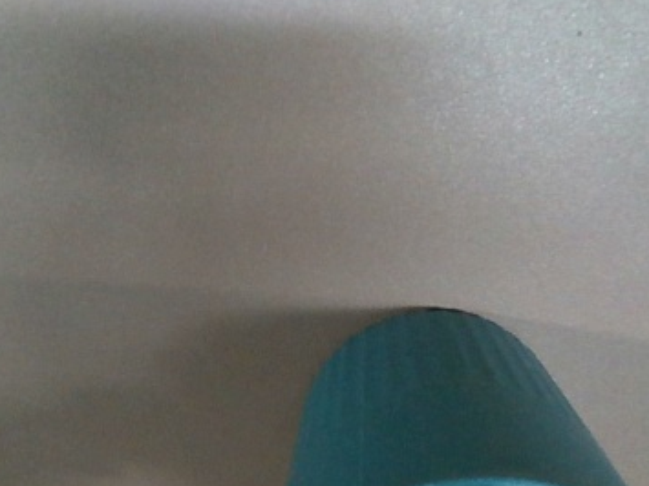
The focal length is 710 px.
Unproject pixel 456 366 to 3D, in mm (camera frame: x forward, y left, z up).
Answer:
(150, -28, -27)

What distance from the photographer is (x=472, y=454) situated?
0.377ft

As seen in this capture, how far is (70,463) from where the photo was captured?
20.6cm

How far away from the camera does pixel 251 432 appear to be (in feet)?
0.661

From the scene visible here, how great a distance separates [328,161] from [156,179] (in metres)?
0.045

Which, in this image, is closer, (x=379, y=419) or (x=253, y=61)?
(x=379, y=419)

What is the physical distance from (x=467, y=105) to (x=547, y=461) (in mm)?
94

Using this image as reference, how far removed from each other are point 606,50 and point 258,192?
9.1cm

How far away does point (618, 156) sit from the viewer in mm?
179

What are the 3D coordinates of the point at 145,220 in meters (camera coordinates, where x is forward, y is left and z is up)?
(0.188, 0.047, 0.006)

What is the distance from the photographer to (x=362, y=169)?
0.183 m

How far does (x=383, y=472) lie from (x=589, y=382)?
0.101 meters

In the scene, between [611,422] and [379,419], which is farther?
[611,422]

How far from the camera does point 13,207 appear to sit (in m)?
0.189

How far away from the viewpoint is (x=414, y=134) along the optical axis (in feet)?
0.591

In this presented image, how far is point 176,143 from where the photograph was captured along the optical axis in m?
0.183

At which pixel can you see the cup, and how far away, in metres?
(459, 428), 0.123 metres

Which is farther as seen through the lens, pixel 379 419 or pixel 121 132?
pixel 121 132
